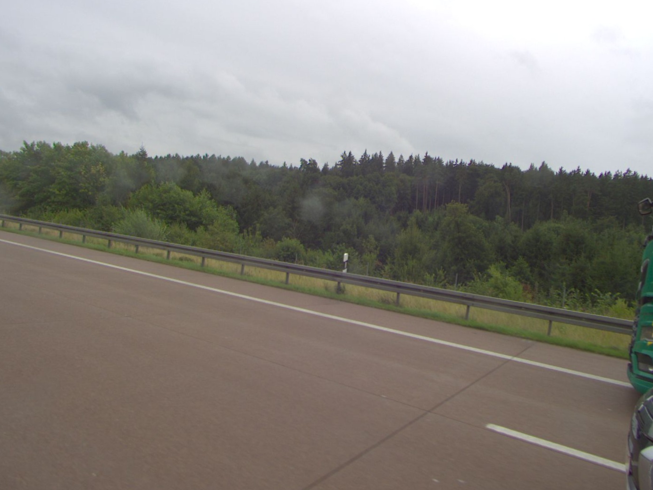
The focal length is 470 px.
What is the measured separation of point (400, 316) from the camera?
37.5ft

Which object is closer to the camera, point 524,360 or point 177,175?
point 524,360

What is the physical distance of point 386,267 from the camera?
2794cm

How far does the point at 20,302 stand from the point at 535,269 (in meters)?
79.4

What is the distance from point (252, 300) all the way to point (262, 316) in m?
2.01

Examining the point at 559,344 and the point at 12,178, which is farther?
the point at 12,178

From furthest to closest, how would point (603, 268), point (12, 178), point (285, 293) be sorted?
1. point (12, 178)
2. point (603, 268)
3. point (285, 293)

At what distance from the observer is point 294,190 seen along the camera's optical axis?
6440 centimetres

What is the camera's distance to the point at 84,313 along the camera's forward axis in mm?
7171

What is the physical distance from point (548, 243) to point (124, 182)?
219 ft

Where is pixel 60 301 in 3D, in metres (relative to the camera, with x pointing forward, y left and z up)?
(7.91, 4.38, -0.91)

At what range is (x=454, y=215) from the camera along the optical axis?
2841 inches

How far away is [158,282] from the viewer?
12175 millimetres

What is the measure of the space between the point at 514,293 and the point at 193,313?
66.0ft

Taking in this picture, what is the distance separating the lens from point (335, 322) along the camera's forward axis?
934 cm

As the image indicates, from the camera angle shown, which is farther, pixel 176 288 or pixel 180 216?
pixel 180 216

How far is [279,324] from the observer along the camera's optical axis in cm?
840

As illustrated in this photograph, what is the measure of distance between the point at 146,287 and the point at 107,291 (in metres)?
1.43

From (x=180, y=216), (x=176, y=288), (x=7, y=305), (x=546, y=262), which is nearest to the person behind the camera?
(x=7, y=305)

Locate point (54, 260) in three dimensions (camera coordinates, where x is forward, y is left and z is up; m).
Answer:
(13.97, 7.92, -0.44)

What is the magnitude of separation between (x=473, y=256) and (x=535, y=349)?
63.2 m

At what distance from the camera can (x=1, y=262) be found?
1206 centimetres

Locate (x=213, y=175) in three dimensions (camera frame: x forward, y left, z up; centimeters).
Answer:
(7411, 1767, 1054)
